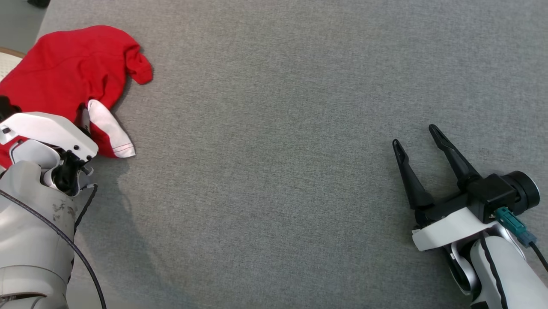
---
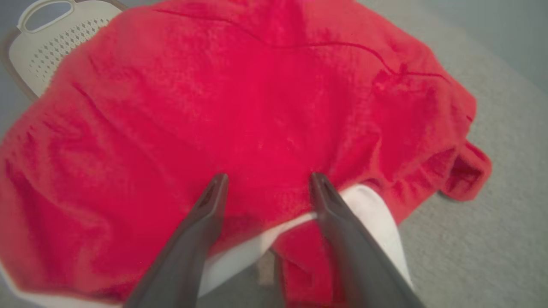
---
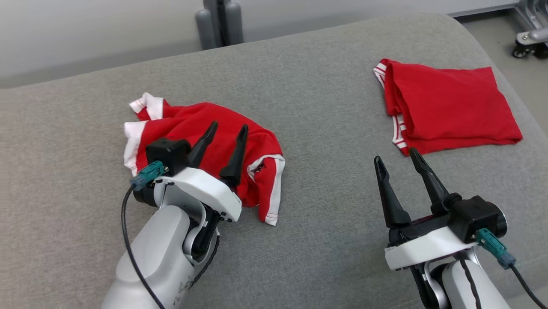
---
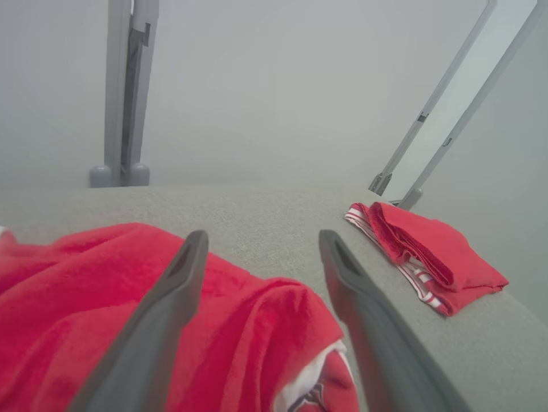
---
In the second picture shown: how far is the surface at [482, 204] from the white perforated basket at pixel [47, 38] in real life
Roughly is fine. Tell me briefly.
About 76cm.
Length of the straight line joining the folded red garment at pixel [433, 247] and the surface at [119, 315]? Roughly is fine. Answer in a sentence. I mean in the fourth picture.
I get 36cm.
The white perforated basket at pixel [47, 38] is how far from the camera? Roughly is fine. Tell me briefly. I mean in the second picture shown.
Roughly 43cm from the viewpoint.
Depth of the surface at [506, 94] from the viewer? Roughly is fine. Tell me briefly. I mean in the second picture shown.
18cm.
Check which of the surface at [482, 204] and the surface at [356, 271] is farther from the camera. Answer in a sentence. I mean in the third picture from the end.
The surface at [482, 204] is deeper.
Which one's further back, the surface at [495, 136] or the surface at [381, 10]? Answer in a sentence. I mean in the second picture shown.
The surface at [381, 10] is deeper.
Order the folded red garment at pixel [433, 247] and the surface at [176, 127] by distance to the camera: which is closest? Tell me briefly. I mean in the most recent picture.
The folded red garment at pixel [433, 247], it seems.
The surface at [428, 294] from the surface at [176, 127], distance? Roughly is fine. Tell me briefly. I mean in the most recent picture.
Around 53cm.
